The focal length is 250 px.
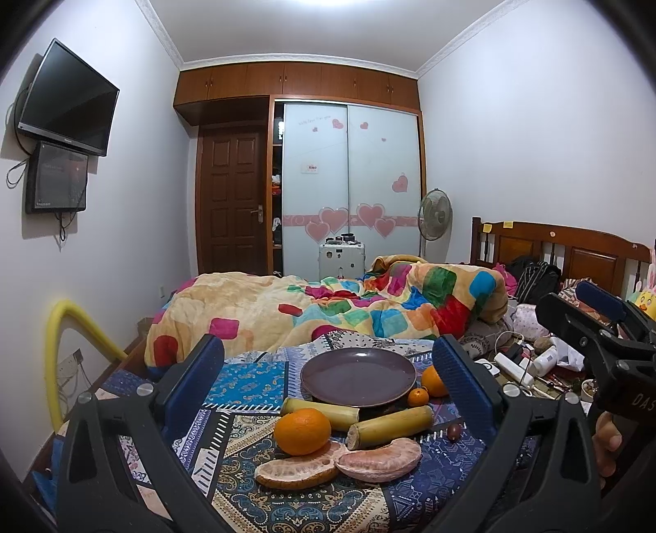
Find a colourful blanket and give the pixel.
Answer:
[328,307]

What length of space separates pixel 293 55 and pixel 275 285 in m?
2.28

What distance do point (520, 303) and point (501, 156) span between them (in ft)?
3.35

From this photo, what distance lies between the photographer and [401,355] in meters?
0.44

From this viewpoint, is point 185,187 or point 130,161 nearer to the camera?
point 130,161

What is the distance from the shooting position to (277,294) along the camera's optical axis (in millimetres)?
972

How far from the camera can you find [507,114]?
3.697ft

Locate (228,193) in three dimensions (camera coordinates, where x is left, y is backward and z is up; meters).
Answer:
(1.128, -2.589, 0.791)

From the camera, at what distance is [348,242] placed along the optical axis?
2.03 m

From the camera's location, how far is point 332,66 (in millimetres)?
1952

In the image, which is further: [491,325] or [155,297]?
[155,297]

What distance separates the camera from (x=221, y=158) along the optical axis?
2505mm

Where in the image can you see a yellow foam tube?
(51, 348)

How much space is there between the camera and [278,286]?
3.551ft

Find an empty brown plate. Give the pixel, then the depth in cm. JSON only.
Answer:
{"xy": [357, 375], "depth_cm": 41.1}

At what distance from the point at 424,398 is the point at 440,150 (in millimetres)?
2281

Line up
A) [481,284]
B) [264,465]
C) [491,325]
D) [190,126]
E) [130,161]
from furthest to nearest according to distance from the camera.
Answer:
[190,126] > [130,161] > [491,325] > [481,284] > [264,465]

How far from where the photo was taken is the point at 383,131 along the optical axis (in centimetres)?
218.7

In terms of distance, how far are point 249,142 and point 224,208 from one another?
811 millimetres

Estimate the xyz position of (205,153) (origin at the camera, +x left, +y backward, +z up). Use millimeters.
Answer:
(1423, -2461, 1274)
